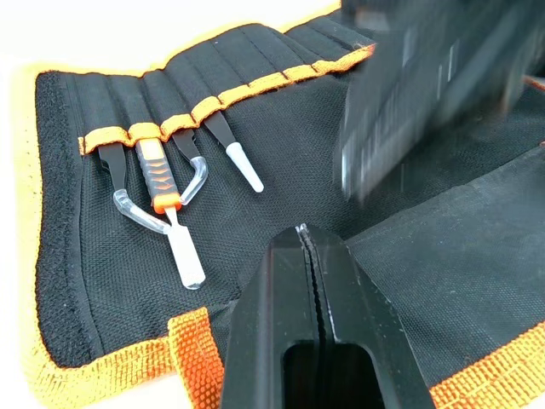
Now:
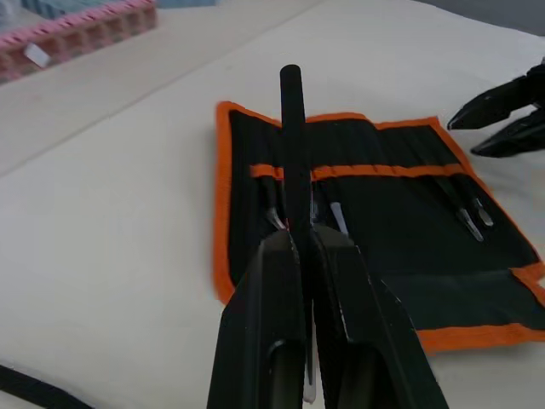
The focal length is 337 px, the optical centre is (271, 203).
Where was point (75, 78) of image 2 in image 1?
out of view
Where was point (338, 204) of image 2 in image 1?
[237, 144]
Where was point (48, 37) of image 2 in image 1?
out of view
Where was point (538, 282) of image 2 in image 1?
out of view
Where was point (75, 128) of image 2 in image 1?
out of view
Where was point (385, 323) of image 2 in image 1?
on the gripper
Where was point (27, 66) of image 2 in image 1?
out of view
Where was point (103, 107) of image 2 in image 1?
out of view
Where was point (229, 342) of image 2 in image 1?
on the gripper
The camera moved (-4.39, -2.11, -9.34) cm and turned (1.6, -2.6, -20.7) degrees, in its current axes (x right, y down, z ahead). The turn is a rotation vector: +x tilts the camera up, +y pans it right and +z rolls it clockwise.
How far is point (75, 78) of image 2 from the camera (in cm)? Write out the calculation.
Match in image 1: out of view, so can't triangulate
Depth ≈ 29.2 cm
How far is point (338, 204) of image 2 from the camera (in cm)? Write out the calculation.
Match in image 1: (237, 144)
Lens distortion: small
Without the rotation = (237, 144) rotated by (-1.6, 2.6, 20.7) degrees = (273, 148)
Parallax in x = 273 - 338 = -65 px
Pixels from centre = 273 - 271 = 2 px
Depth = (focal length × move right - pixels from centre × move ahead) / parallax = (337 × (-4.39) - 2 × (-9.34)) / (-65) = (-1479.43 - (-18.68)) / (-65) = -1460.75 / (-65) = 22.5 cm
